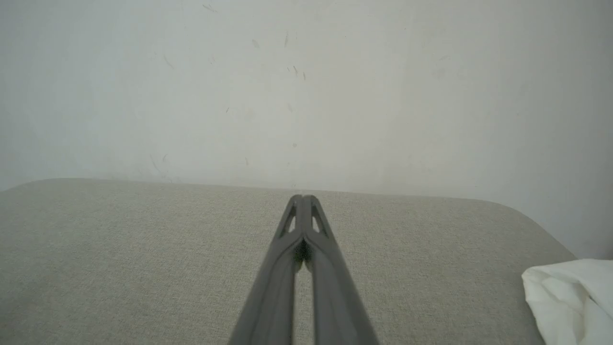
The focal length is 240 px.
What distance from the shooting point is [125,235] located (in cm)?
31.8

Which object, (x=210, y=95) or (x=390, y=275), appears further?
(x=210, y=95)

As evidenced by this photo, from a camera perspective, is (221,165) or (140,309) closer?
(140,309)

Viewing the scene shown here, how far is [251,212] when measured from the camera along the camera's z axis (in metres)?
0.373

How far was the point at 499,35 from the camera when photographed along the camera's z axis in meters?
0.404

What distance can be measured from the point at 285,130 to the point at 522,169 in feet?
1.757

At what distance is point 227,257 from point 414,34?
1.573ft

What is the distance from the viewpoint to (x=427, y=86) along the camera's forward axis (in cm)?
46.1

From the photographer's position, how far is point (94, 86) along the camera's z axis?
0.558m

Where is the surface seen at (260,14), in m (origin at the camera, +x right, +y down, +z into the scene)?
(-0.084, -0.297, 0.442)

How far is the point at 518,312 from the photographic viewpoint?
220mm

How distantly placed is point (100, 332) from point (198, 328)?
9.0 centimetres

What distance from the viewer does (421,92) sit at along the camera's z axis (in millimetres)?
466

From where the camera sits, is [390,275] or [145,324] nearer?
[145,324]

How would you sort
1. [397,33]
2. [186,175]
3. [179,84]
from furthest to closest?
[186,175]
[179,84]
[397,33]

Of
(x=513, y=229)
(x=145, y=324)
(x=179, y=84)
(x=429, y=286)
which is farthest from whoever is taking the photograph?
(x=179, y=84)

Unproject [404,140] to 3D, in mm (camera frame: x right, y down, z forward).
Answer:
(220, -68, 517)

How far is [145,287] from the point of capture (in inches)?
9.61

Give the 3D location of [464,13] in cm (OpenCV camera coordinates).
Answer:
(27.9, -27.6, 39.8)

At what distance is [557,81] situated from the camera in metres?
0.420

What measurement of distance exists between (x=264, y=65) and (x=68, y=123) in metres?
0.590

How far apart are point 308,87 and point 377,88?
0.457ft

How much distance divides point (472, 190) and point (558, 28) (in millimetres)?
345
